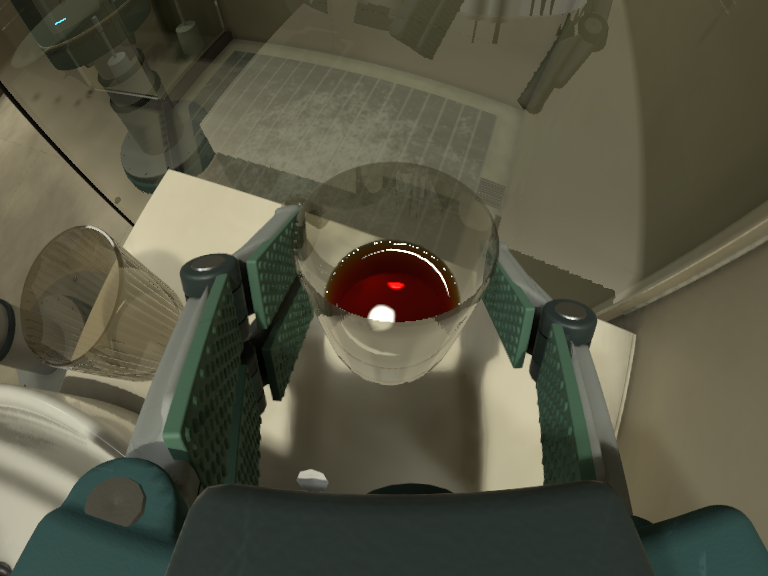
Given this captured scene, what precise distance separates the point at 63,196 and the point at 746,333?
183.3 centimetres

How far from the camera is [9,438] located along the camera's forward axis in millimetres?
203

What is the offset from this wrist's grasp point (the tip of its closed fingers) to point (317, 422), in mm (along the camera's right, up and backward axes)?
(-48, -90, -70)

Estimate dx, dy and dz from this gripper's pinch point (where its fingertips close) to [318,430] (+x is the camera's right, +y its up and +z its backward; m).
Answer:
(-0.047, -0.095, -0.069)

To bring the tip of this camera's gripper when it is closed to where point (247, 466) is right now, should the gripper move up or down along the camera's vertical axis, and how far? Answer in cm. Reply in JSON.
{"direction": "down", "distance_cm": 5.3}

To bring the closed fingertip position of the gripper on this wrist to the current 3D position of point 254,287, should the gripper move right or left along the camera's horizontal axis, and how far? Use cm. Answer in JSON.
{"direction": "left", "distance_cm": 4.7}

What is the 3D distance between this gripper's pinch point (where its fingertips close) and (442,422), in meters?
0.122

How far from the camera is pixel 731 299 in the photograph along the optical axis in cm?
17.2

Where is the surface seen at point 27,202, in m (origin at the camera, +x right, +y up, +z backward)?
(-1.508, 0.362, -1.171)

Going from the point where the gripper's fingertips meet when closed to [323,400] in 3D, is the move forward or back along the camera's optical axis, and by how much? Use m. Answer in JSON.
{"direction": "forward", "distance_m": 0.075}

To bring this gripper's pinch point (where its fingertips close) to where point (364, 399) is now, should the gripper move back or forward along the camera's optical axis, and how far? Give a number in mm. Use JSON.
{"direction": "forward", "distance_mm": 76}

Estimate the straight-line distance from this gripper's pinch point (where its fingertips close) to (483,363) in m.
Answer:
0.121

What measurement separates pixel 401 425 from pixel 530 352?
0.426 ft

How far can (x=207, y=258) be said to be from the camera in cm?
12.0

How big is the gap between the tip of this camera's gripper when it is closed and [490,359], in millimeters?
123

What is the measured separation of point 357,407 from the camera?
25.0cm

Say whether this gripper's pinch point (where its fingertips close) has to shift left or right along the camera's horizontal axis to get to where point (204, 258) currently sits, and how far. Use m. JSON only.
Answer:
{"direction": "left", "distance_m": 0.063}

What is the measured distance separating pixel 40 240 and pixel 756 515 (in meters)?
1.831

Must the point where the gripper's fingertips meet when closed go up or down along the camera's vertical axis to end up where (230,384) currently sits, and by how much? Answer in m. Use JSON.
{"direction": "down", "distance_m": 0.028}

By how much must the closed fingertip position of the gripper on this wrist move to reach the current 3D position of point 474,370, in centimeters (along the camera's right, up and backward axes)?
(5.7, -5.8, -8.5)
